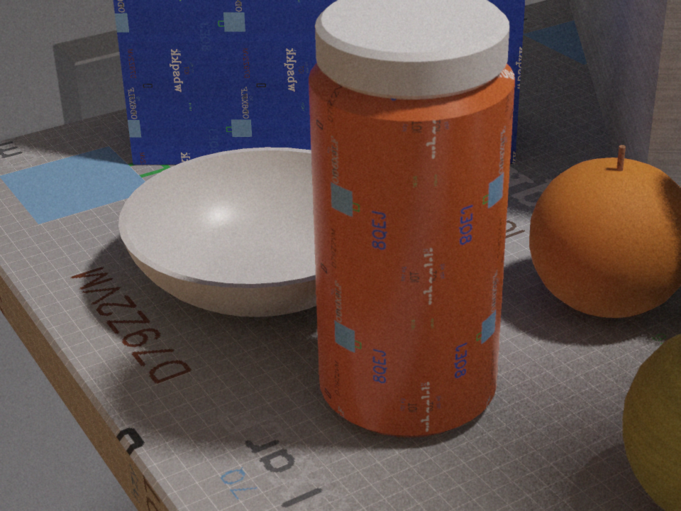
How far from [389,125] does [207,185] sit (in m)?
0.20

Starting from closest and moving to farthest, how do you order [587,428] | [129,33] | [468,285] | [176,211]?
1. [468,285]
2. [587,428]
3. [176,211]
4. [129,33]

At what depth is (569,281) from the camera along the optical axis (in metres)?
0.48

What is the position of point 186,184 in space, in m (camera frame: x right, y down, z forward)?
(-0.069, -0.032, 0.557)

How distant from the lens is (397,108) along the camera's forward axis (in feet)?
1.23

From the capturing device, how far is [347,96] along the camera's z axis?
38.1cm

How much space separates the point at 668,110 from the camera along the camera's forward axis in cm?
52.8

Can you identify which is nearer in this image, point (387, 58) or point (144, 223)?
point (387, 58)

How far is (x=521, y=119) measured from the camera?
2.180ft

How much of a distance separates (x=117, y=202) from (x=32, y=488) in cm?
127.8

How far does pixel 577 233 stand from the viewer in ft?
1.56

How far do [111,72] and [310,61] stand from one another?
5.222ft

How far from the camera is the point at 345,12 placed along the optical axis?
1.295 feet

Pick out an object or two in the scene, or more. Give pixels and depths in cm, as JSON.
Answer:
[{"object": "bowl", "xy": [228, 231], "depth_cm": 55.9}]

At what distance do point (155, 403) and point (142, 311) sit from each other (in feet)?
0.20

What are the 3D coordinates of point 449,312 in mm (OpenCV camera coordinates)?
(36, 19, 412)

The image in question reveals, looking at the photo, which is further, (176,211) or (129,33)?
(129,33)

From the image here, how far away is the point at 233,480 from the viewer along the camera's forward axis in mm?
428
